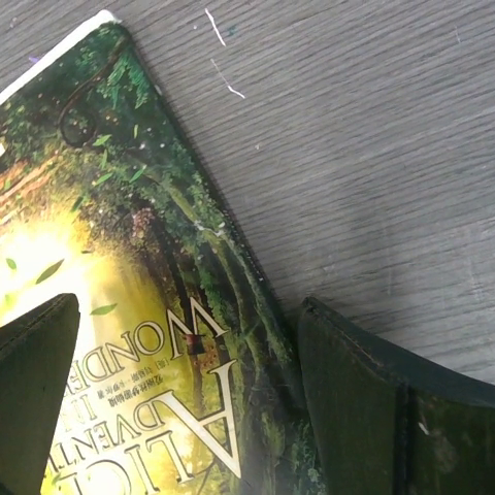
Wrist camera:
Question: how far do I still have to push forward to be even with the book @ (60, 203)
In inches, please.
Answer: about 1.7 inches

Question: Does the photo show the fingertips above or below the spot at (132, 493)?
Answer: above

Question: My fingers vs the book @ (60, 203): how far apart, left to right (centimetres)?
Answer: left 4.8 centimetres

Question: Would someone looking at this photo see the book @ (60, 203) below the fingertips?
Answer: no

